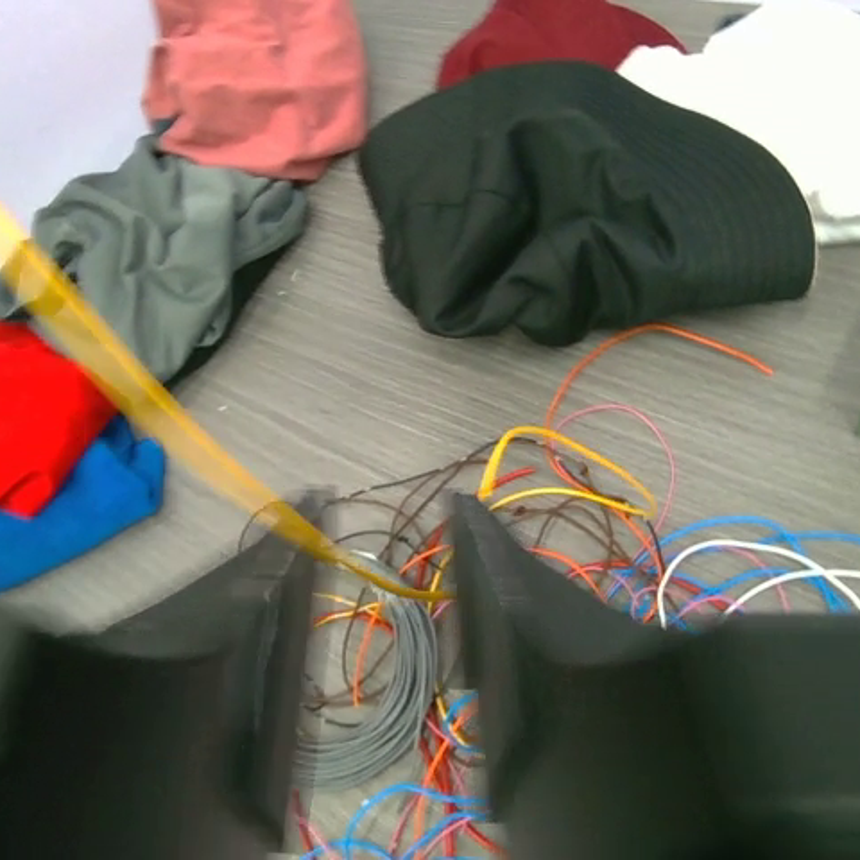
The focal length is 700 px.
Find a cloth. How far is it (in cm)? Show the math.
Location: (556, 205)
Endpoints: (381, 236), (773, 157)
Size in pixels = sqrt((773 - 381)^2 + (236 - 157)^2) = 400 px
Physical size ≈ 22.6 cm
Distance = focal length * physical size / size in pixels = 700 * 22.6 / 400 = 39.6 cm
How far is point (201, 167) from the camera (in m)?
0.521
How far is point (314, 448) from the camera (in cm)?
44.5
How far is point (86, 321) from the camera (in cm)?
46.9
